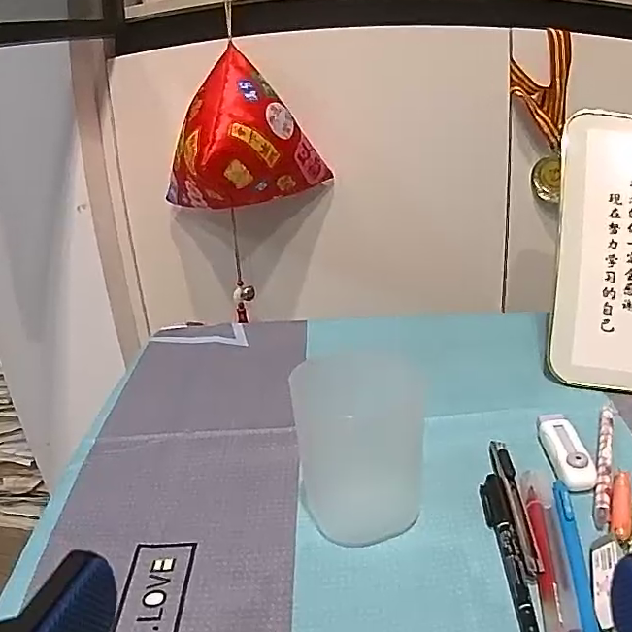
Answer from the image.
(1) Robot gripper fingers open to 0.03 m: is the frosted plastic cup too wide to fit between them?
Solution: yes
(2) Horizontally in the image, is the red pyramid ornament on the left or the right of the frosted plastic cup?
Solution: left
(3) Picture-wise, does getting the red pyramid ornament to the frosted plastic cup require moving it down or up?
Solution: down
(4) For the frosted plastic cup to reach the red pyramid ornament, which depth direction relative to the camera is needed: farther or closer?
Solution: farther
